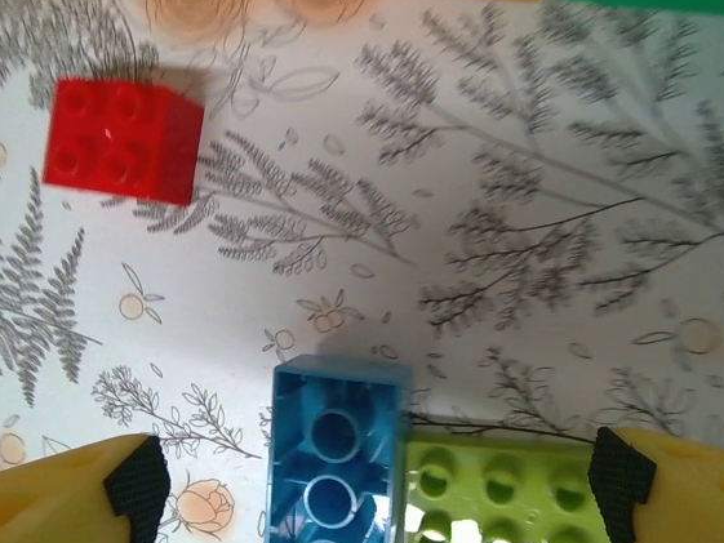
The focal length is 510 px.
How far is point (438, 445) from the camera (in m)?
0.129
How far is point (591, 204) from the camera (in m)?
0.130
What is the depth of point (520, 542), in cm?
12.2
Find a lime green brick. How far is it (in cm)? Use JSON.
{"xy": [493, 504], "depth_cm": 12.0}
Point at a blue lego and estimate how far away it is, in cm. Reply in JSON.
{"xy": [338, 408], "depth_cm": 12.3}
